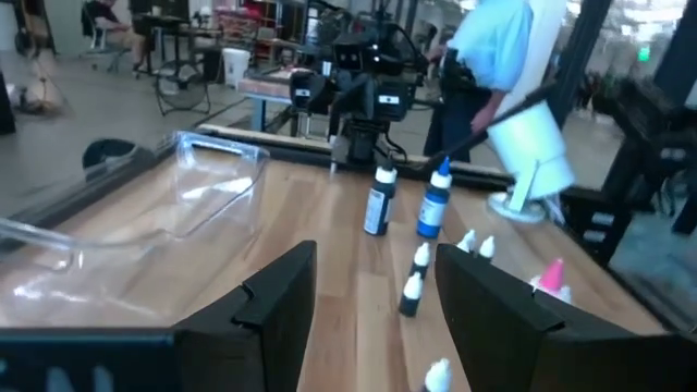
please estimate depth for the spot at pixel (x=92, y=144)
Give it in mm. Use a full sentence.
The z-distance from the camera to the spot at pixel (x=92, y=144) is 560 mm.
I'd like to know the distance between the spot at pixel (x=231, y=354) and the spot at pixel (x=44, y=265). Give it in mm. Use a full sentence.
Measured point to point, the spot at pixel (x=231, y=354) and the spot at pixel (x=44, y=265) are 435 mm apart.
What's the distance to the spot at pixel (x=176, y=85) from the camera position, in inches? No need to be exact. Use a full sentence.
The distance from the camera to the spot at pixel (x=176, y=85) is 181 in.
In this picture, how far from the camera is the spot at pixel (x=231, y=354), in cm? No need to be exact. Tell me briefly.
The spot at pixel (x=231, y=354) sits 4 cm from the camera.
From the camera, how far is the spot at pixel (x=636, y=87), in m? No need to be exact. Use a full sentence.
From the lens, the spot at pixel (x=636, y=87) is about 0.78 m away.
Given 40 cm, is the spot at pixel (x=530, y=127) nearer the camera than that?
No.
